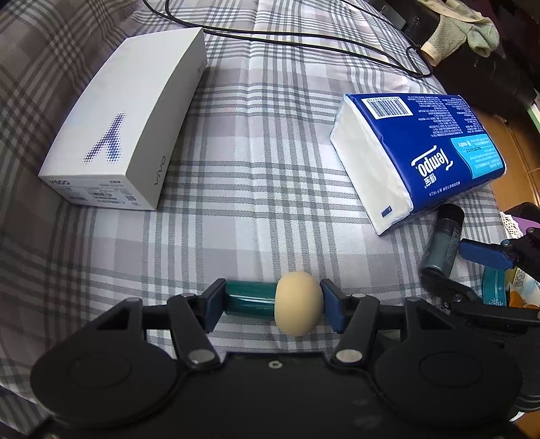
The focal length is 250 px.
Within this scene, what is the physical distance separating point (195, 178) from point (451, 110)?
231mm

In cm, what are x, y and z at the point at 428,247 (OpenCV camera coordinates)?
(12.0, 2.0, 17.3)

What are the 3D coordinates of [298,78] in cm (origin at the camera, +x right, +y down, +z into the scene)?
(2.3, -15.1, 23.3)

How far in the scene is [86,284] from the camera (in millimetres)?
148

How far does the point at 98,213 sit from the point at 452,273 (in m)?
0.306

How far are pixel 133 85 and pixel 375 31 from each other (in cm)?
37.9

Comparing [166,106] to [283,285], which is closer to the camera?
[283,285]

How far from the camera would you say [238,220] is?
178 mm

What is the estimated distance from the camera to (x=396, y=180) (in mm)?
143

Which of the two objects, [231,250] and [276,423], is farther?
[231,250]

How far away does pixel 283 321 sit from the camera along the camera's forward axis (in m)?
0.125

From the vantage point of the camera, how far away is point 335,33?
0.279 metres

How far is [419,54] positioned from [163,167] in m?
0.447

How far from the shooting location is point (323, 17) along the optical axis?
11.82 inches

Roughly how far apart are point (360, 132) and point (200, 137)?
0.423ft

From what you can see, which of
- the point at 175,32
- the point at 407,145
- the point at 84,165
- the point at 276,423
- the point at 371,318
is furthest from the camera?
the point at 175,32

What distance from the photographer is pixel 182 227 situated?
0.172 meters

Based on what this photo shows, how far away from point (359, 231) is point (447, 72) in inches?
40.86

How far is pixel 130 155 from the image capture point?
12.6 cm

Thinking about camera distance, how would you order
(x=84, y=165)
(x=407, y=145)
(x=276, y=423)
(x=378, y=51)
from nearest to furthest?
(x=276, y=423)
(x=84, y=165)
(x=407, y=145)
(x=378, y=51)

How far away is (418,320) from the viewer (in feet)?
0.239

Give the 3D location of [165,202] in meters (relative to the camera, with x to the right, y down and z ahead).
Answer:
(-0.084, -0.015, 0.177)

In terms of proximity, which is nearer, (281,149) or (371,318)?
(371,318)
